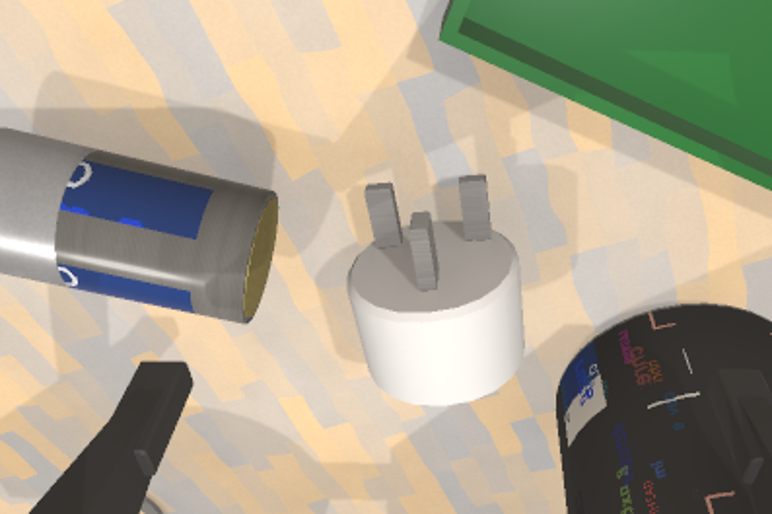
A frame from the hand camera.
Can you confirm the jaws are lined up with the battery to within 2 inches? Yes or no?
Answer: No.
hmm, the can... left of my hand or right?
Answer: right
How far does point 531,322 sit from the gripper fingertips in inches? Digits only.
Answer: 2.3
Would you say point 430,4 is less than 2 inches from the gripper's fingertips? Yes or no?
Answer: No.
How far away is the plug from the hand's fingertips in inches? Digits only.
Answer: 0.5
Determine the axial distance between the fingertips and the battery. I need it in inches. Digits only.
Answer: 0.8
